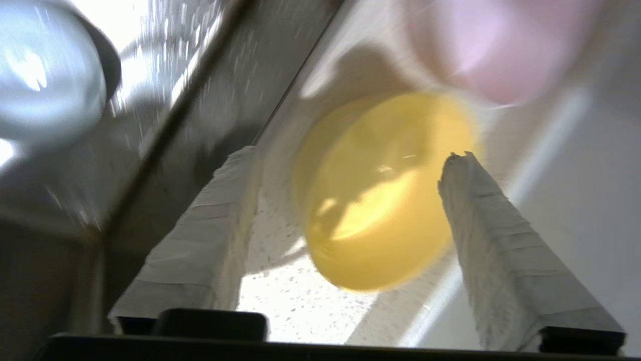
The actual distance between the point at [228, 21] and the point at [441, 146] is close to 27 centimeters.
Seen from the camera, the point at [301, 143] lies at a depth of 20 centimeters.
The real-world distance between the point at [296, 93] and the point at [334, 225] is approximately 9 centimeters.
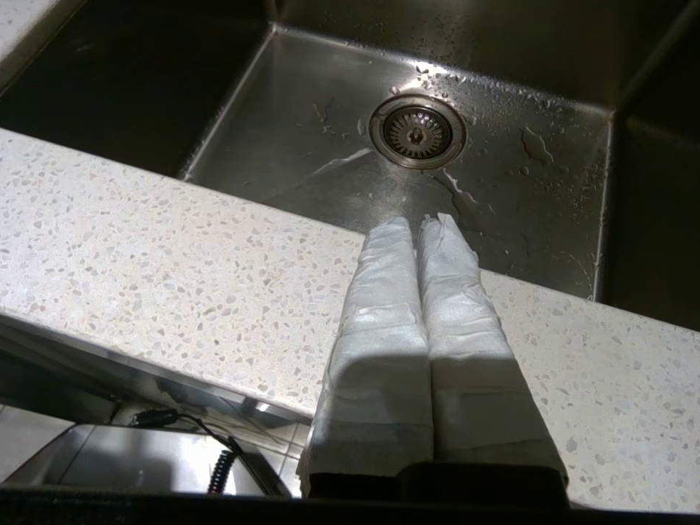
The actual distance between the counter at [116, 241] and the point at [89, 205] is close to 3 centimeters.
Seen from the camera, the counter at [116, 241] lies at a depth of 26 centimeters.
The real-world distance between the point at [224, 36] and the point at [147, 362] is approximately 47 centimeters.
